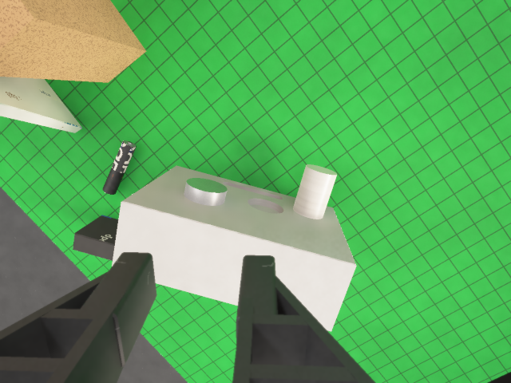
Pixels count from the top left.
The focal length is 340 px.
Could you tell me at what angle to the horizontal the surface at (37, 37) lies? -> 90°
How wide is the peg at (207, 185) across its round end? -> 2.6 centimetres
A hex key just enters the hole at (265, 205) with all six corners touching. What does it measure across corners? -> 2.5 centimetres
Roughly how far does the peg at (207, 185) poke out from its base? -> 0.8 centimetres
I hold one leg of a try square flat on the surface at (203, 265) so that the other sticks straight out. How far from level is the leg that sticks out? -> 90°
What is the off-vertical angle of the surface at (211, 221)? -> 1°
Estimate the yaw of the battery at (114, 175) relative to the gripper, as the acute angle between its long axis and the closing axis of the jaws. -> 62°
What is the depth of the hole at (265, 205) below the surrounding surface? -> 0.5 centimetres
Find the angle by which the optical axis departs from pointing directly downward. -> 17°
